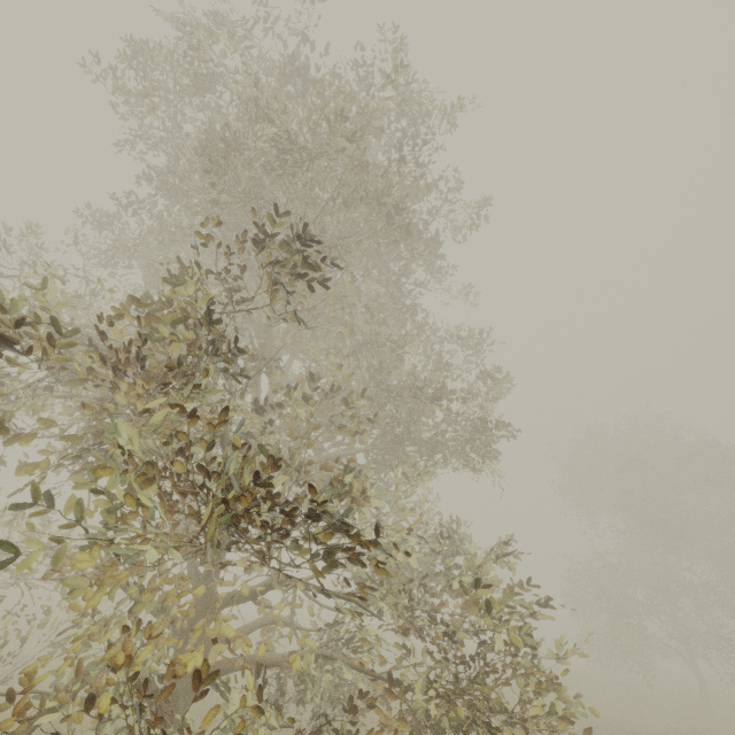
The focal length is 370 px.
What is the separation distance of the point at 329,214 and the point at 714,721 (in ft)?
95.7

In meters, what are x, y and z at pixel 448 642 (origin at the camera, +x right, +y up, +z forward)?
(0.95, -3.24, 4.32)

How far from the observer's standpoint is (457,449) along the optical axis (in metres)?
7.75

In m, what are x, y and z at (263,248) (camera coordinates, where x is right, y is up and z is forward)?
(-0.97, 1.11, 3.44)

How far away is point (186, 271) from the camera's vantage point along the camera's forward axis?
4105 millimetres

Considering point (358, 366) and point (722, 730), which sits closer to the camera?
point (358, 366)

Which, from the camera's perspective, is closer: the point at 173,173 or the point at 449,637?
the point at 449,637

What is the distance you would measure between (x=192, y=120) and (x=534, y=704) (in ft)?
30.9

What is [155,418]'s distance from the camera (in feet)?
7.41

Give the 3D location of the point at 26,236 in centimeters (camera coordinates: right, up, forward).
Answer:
(-624, 241, 673)

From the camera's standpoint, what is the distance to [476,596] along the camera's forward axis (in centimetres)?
381

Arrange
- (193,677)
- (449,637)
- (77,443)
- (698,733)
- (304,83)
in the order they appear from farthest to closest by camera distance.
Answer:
(698,733) > (304,83) > (449,637) > (77,443) > (193,677)

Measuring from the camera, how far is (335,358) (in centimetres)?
496

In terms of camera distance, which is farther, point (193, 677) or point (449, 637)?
point (449, 637)

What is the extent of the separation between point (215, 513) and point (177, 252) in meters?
9.27

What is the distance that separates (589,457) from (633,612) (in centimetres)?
1034

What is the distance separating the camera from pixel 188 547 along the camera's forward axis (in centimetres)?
270

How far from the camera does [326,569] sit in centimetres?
275

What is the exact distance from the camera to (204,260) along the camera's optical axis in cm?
1105

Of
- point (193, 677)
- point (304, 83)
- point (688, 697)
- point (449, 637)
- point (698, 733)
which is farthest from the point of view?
point (688, 697)

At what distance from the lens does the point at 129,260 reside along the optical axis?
9.77 meters
